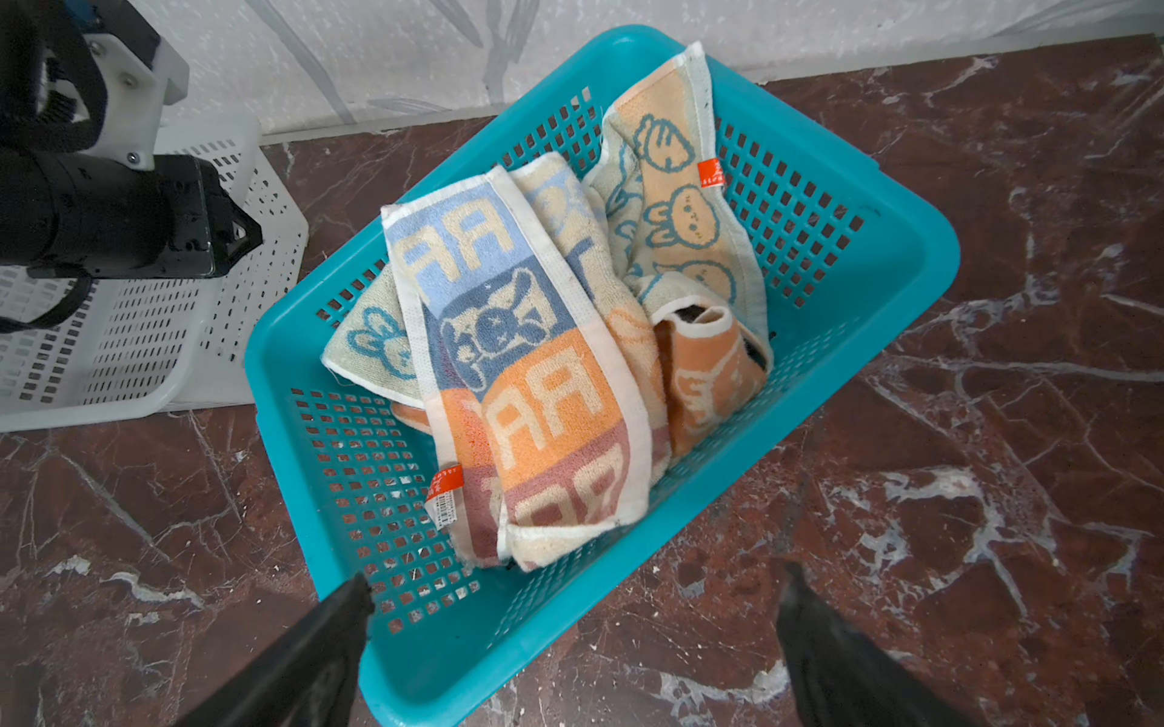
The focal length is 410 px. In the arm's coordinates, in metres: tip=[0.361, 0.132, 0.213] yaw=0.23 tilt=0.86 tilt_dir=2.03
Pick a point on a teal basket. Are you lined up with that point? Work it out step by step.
Teal basket: at (855, 246)
Spot straight below the gripper: (618, 567)
Offset right in the image ~ 0.139 m
Offset up in the image ~ 0.155 m
Image right, in the arm's axes = (cos(yaw), sin(yaw)) = (cos(0.23), sin(0.23)) = (0.974, 0.228)
Image up, in the arm's axes = (-sin(yaw), cos(yaw)) = (-0.228, 0.974)
Move = offset right * image right + offset up * image up = 0.139 * (0.974, 0.228) + 0.155 * (-0.228, 0.974) = (0.100, 0.183) m
Goal = tip + move = (0.361, 0.132) + (0.100, 0.183) = (0.461, 0.315) m
Length of the move = sqrt(0.100**2 + 0.183**2) = 0.209 m
Lined up (within 0.02 m)? 0.209 >= 0.02, so no
